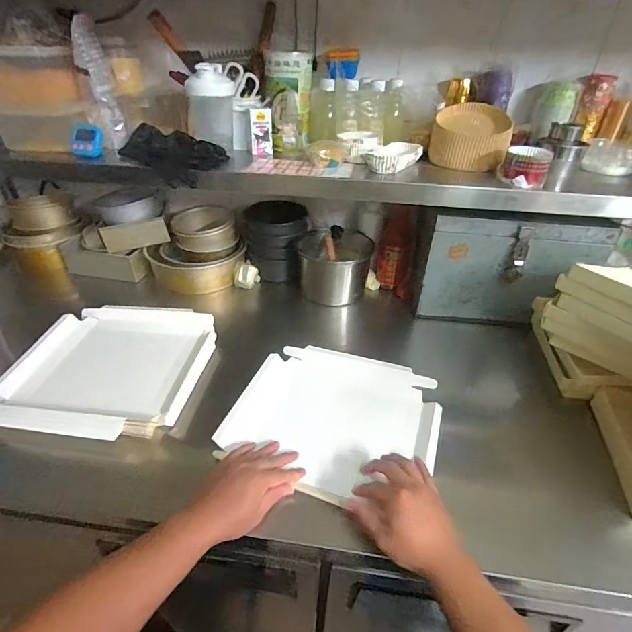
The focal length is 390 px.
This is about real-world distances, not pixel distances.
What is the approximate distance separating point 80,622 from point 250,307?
735 mm

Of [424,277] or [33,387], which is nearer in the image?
[33,387]

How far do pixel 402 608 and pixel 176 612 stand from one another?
0.559 meters

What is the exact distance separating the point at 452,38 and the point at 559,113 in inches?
11.54

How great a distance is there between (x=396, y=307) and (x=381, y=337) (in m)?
0.114

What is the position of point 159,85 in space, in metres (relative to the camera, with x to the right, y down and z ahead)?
(-0.375, -0.549, 0.952)

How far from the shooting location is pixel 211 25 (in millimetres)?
922

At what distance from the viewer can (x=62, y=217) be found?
1.097 metres

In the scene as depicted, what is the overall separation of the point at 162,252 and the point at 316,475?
71.5 centimetres

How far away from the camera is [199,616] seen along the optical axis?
95.3 cm

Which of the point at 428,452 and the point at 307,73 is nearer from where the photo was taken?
the point at 428,452

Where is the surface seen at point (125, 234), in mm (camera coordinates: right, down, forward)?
(-476, -200, 979)

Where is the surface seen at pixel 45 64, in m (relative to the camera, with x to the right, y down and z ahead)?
(-0.519, -0.480, 0.760)

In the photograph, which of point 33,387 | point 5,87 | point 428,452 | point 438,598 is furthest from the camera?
point 5,87

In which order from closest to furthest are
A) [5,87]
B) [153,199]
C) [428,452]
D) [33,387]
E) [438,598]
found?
[438,598] < [428,452] < [33,387] < [5,87] < [153,199]

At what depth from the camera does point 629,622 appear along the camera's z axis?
3.786 feet

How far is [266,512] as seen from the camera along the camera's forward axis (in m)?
0.519

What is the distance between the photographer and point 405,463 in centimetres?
53.7

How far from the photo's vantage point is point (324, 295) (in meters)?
0.986

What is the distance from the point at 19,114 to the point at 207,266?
18.85 inches

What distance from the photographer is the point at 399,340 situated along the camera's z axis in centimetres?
111.7

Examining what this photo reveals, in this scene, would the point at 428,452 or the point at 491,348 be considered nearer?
the point at 428,452

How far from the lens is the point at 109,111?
0.817 metres
